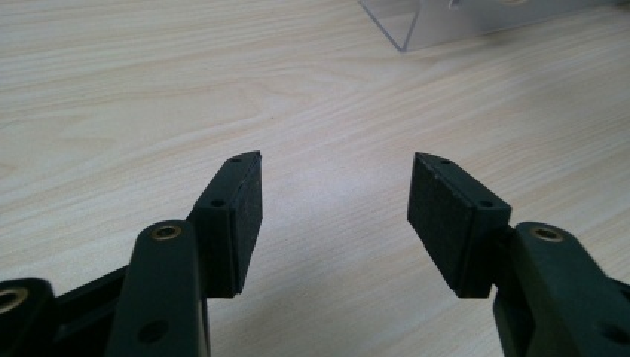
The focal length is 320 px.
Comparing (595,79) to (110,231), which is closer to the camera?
(110,231)

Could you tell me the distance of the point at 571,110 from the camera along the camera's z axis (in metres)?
0.206

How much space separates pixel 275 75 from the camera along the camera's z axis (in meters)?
0.193

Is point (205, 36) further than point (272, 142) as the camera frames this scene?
Yes

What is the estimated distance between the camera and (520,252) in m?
0.068

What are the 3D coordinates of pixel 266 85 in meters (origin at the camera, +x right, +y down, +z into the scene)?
(-0.028, -0.054, 0.188)

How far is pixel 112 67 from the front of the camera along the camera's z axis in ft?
0.599

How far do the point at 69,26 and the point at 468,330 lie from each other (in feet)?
0.892

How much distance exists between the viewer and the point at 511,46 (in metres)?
0.236

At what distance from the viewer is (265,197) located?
0.151 meters

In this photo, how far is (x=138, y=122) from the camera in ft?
0.540

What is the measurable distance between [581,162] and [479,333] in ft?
0.413

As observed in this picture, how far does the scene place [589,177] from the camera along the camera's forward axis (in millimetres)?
178

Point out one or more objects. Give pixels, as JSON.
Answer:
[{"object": "clear stand", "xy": [415, 26]}]

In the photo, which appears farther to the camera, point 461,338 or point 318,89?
point 318,89

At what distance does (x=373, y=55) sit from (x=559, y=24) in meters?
0.172

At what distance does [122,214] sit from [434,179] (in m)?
0.127

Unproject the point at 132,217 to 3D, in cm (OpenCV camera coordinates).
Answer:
(-7.9, 1.7, 13.8)
